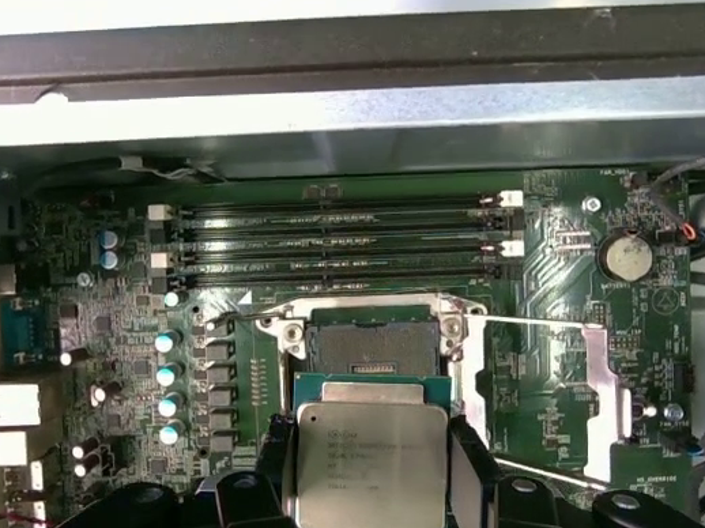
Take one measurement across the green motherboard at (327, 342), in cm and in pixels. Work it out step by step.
Real size ≈ 30.7 cm
Opposite edges: (7, 348), (689, 336)
Apparent size = √((689 - 7)² + (348 - 336)²) = 682 px
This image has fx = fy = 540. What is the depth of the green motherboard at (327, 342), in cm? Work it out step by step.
Depth = focal length × real size / apparent size = 540 × 30.7 / 682 = 24.3 cm
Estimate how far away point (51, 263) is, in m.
0.247
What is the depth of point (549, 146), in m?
0.192
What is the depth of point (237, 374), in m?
0.247
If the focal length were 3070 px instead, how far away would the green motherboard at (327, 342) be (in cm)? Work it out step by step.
Depth = focal length × real size / apparent size = 3070 × 30.7 / 682 = 138.2 cm
